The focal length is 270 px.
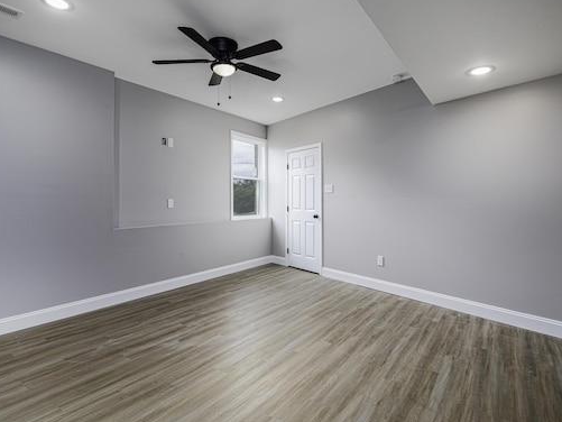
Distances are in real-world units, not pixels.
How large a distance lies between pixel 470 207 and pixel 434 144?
85cm

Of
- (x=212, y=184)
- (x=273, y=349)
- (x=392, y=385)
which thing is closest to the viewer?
(x=392, y=385)

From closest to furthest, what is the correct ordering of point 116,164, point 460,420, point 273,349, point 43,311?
point 460,420, point 273,349, point 43,311, point 116,164

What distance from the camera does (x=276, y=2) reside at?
6.95ft

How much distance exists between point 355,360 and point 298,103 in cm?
360

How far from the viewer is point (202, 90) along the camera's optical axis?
3.89 meters

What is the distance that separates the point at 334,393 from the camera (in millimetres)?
1833

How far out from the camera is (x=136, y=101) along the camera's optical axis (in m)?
3.77

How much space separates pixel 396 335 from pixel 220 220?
324cm

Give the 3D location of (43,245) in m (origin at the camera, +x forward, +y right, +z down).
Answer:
(2.99, -2.46, 0.35)

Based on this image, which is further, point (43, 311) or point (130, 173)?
point (130, 173)

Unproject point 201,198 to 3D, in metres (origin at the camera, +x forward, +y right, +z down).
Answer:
(4.57, -1.29, -0.22)

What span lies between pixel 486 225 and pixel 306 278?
2531 millimetres

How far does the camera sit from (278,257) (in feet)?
17.6

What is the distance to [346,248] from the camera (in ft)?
13.8

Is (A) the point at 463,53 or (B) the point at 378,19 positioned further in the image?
(A) the point at 463,53

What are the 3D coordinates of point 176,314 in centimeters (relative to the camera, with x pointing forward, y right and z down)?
(316, -115, 115)

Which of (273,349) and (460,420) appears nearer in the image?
(460,420)

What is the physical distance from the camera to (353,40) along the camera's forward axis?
258 centimetres

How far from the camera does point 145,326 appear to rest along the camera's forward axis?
9.49 ft

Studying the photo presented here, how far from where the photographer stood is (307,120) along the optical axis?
4.72m

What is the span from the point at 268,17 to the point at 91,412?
3.07 metres

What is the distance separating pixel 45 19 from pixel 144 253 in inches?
102
